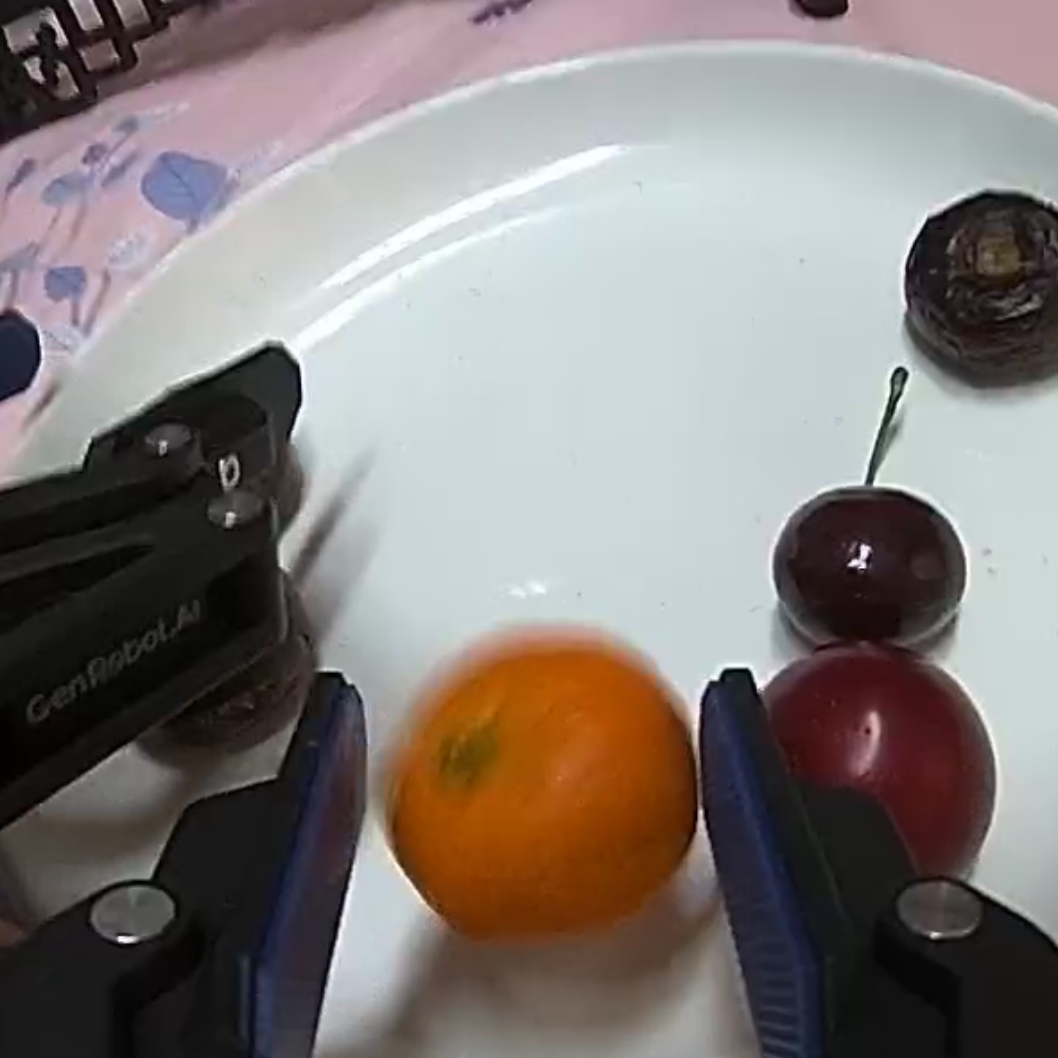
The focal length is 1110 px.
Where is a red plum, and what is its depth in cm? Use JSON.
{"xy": [890, 754], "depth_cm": 12.7}
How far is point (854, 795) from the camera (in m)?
0.095
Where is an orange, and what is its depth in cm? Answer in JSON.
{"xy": [544, 784], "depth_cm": 11.0}
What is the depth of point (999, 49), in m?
0.310
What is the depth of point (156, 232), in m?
0.349
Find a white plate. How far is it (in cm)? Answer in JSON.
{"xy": [648, 260], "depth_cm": 26.3}
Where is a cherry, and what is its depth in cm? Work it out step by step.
Pixel: (867, 569)
Edges: (773, 549), (926, 500)
Size in pixels = √((926 − 773)² + (549 − 500)²) = 161 px
True size ≈ 2.5 cm
Depth = focal length × true size / size in pixels = 1110 × 2.5 / 161 = 17.2 cm
